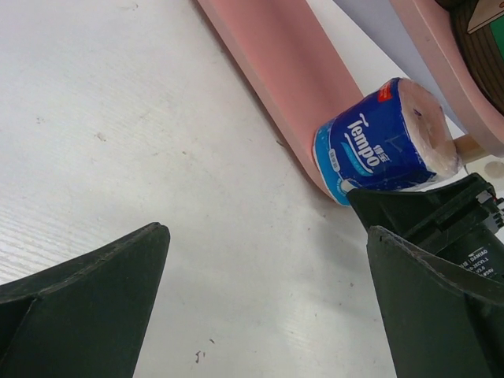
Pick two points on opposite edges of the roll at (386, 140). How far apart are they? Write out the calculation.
Physical span ≈ 13.8 cm
Endpoints: (317, 166), (445, 119)
Span in the image = √((445 - 317)² + (166 - 119)²) = 136 px
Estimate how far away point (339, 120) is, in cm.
35.6
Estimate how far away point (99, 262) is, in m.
0.097
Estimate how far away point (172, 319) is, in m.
0.263
